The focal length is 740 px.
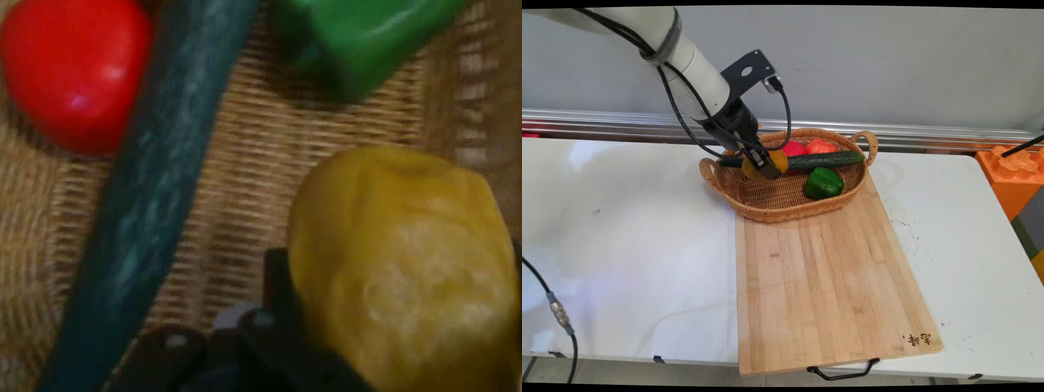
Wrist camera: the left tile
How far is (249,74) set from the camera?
343mm

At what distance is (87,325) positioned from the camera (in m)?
0.24

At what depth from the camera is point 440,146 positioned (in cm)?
32.5

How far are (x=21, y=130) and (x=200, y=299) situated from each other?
0.356 ft

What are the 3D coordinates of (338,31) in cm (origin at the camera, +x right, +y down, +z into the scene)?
(3.1, -6.5, 28.8)

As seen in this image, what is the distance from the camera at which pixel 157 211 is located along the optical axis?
0.794 ft

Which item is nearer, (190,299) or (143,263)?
(143,263)

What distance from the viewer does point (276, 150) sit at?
0.34 m

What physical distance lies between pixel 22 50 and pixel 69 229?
8.7 cm

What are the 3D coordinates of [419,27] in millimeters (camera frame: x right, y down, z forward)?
(64, -68, 296)

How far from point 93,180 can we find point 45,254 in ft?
0.12

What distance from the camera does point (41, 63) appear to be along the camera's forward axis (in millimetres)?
280

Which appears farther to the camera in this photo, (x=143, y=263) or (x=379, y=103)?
(x=379, y=103)

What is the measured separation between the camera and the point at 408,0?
0.29 metres

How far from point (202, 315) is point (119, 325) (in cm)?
8.9

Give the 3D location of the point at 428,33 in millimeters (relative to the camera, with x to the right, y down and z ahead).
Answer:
(69, -67, 304)

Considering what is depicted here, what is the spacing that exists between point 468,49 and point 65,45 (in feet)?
0.55

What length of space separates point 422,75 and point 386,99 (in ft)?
0.06

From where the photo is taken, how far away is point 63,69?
0.28m

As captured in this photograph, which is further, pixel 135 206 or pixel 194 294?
pixel 194 294

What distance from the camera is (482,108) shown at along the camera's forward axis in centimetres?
30.8
